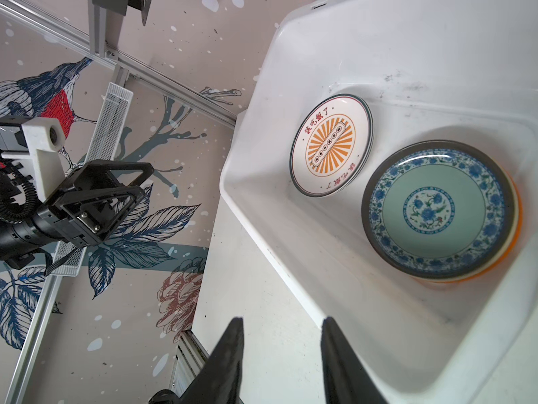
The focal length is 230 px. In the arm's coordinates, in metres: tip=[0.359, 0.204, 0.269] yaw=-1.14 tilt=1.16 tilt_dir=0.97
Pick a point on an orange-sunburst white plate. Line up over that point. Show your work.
Orange-sunburst white plate: at (333, 140)
Going straight down, the gripper lands at: (458, 317)
Offset right in the picture ≈ -0.105 m
Offset up in the picture ≈ 0.268 m
Picture right, in the arm's axes = (cos(yaw), sin(yaw)) = (cos(-1.14), sin(-1.14)) = (0.418, -0.909)
Picture up, in the arm's axes = (-sin(yaw), cos(yaw)) = (0.909, 0.418)
Move = offset right × picture right + offset up × picture up = -0.105 × (0.418, -0.909) + 0.268 × (0.909, 0.418) = (0.200, 0.207) m
Goal = tip + move = (0.359, 0.204) + (0.200, 0.207) = (0.559, 0.411) m
Distance to move = √(0.200² + 0.207²) = 0.288 m
Lined up already (within 0.02 m)? 0.288 ≥ 0.02, so no
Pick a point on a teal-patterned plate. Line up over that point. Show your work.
Teal-patterned plate: at (441, 202)
Going straight down, the gripper lands at: (458, 317)
Offset right in the picture ≈ 0.021 m (measured in the arm's xy plane; from this camera angle, the point appears left of the landing spot)
Offset up in the picture ≈ 0.113 m
Picture right, in the arm's axes = (cos(yaw), sin(yaw)) = (cos(-1.14), sin(-1.14)) = (0.418, -0.909)
Picture up, in the arm's axes = (-sin(yaw), cos(yaw)) = (0.909, 0.418)
Move = offset right × picture right + offset up × picture up = 0.021 × (0.418, -0.909) + 0.113 × (0.909, 0.418) = (0.111, 0.028) m
Goal = tip + move = (0.359, 0.204) + (0.111, 0.028) = (0.470, 0.232) m
Distance to move = √(0.111² + 0.028²) = 0.114 m
Lined up already (within 0.02 m)? 0.114 ≥ 0.02, so no
